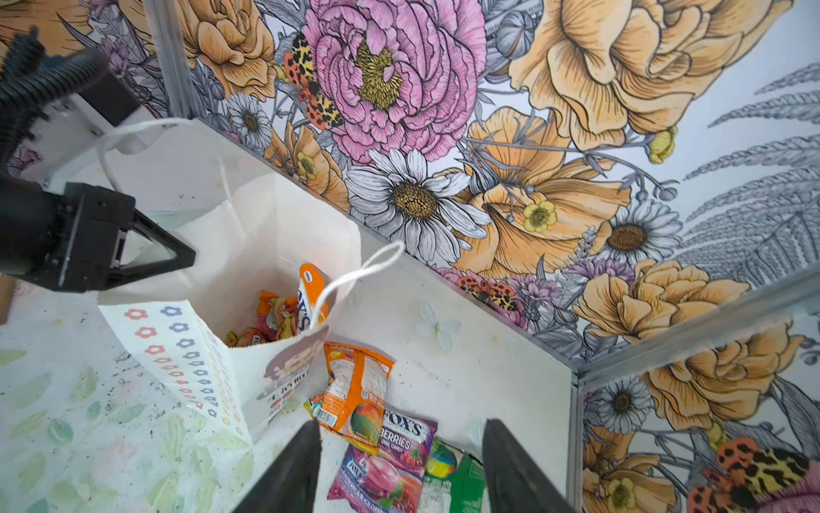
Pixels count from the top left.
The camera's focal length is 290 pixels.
Input: In the wrist camera's frame, what's the left/right, up/down and forward/back translation from the orange packet at <348, 408> to the teal snack packet at <454, 485>? Round it.
Output: 16cm right, 10cm down and 1cm back
Input: Which direction, right or left, would a robot push the paper bag at <271, 230> to get it to the teal snack packet at <454, 485>?
Output: Right
Input: Which way does the orange packet at <348, 408> have to go in the picture to reach the paper bag at <271, 230>? Up or down?
Output: Up
Input: After the gripper moves 70cm in its pointing direction, are the fingertips beyond the point level with the paper bag at <271, 230>? Yes or no?
Output: Yes
